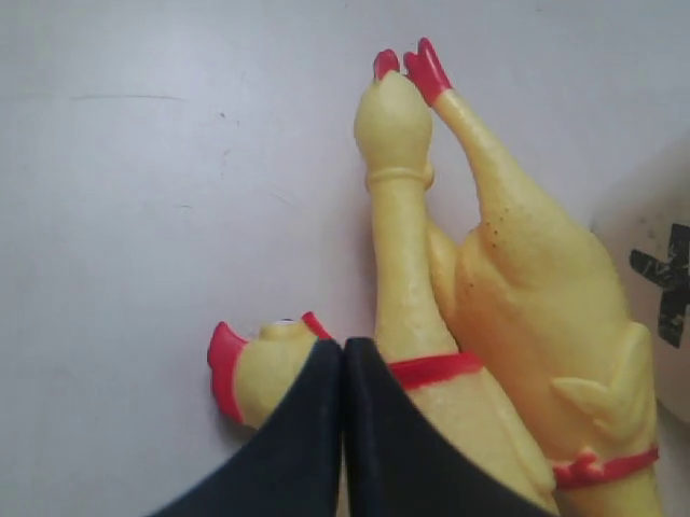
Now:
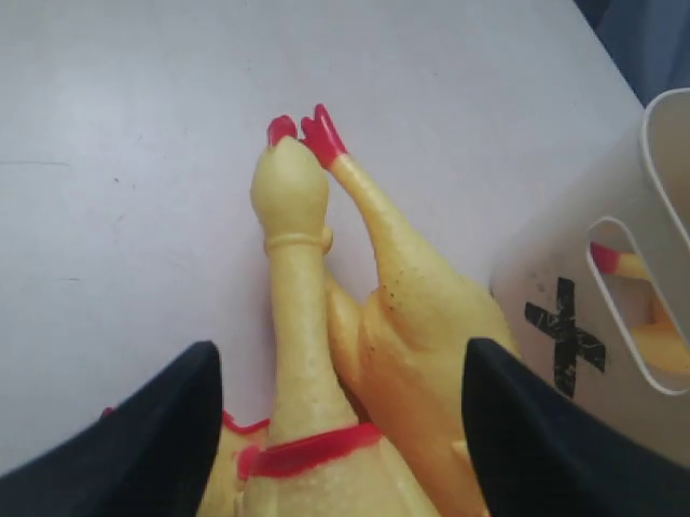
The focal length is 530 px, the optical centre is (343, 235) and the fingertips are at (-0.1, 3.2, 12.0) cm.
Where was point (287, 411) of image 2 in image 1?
[390, 335]
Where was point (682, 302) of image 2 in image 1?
out of view
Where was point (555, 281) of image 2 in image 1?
[669, 228]
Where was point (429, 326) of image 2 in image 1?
[533, 265]
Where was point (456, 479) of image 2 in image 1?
[555, 414]
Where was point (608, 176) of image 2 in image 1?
out of view
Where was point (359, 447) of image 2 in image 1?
[461, 374]
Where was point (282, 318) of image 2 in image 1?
[383, 249]
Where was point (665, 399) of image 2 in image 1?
out of view
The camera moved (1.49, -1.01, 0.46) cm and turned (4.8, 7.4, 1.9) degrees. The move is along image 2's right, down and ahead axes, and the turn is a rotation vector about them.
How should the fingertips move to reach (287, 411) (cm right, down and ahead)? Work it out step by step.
Same point in image 1: (390, 335)
Lens distortion: small
With the camera's turn undone = (390, 335) rotated by (-4.8, -7.4, -1.9) degrees = (326, 381)
Shift in x = 326 - 287 = 39 px
Pixels from centre = 326 - 343 = -17 px
Depth = (focal length × move right - pixels from centre × move ahead) / shift = (530 × 1.49 - (-17) × 0.46) / 39 = (789.7 - (-7.82)) / 39 = 797.52 / 39 = 20.4 cm
Right of the camera = (x - centre x) × depth / focal length = (287 - 343) × 20.4 / 530 = -2.2 cm
Down from the camera = (y - centre y) × depth / focal length = (411 - 235) × 20.4 / 530 = 6.8 cm
Offset = (right, down, depth) - fingertips = (-2.2, 6.8, 20.4) - (-0.1, 3.2, 12.0) = (-2.1, 3.6, 8.4) cm
Between the fingers? no
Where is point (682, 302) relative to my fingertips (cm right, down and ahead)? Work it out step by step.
Same point in image 1: out of view, so can't triangulate
Estimated depth ≈ 21.6 cm
Right of the camera = (x - centre x) × depth / focal length = (682 - 343) × 21.6 / 530 = 13.8 cm
Down from the camera = (y - centre y) × depth / focal length = (302 - 235) × 21.6 / 530 = 2.7 cm
Offset = (right, down, depth) - fingertips = (13.8, 2.7, 21.6) - (-0.1, 3.2, 12.0) = (13.9, -0.5, 9.6) cm
Between the fingers? no
